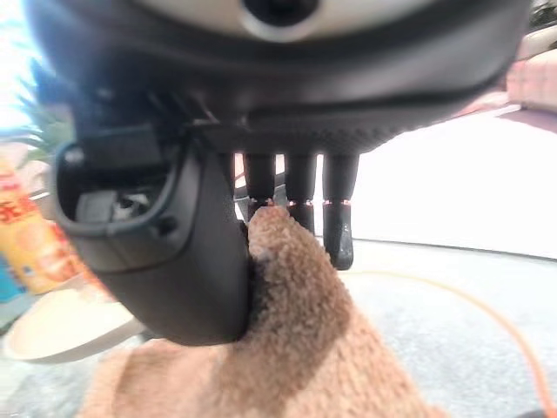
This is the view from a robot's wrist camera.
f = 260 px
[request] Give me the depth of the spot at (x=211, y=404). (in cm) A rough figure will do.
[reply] about 9 cm
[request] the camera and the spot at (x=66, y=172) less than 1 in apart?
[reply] nope
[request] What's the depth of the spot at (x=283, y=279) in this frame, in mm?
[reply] about 88 mm
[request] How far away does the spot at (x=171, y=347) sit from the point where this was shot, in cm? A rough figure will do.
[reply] about 12 cm
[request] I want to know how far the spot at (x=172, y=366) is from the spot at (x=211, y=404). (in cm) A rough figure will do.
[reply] about 3 cm
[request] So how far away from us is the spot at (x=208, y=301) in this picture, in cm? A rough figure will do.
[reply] about 7 cm
